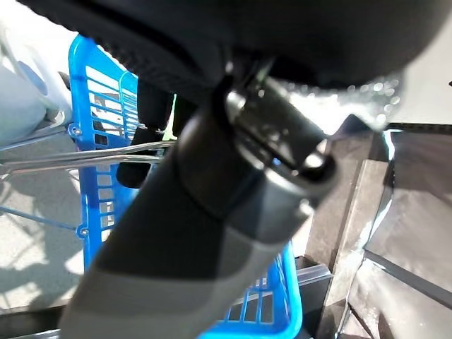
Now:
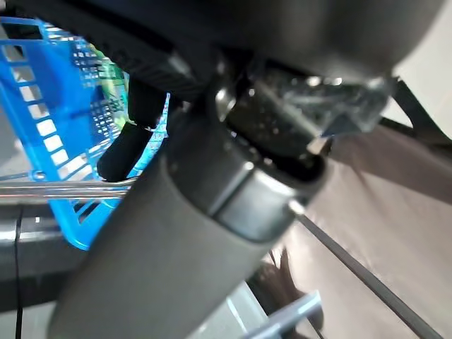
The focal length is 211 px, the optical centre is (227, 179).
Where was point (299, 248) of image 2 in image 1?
[401, 310]
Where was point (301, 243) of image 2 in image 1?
[400, 302]
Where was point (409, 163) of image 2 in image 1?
out of view
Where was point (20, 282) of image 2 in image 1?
out of view
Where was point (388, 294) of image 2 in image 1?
out of view
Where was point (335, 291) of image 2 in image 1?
out of view
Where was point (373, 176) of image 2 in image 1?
out of view
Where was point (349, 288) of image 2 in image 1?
out of view
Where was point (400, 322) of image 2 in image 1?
out of view
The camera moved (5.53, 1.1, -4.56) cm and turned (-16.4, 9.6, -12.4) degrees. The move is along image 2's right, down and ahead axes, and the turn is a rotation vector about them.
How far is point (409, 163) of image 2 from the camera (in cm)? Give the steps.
In image 1: out of view, so can't triangulate
Estimated depth ≈ 71.8 cm
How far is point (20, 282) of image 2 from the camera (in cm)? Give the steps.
In image 1: out of view, so can't triangulate
Estimated depth ≈ 56.3 cm
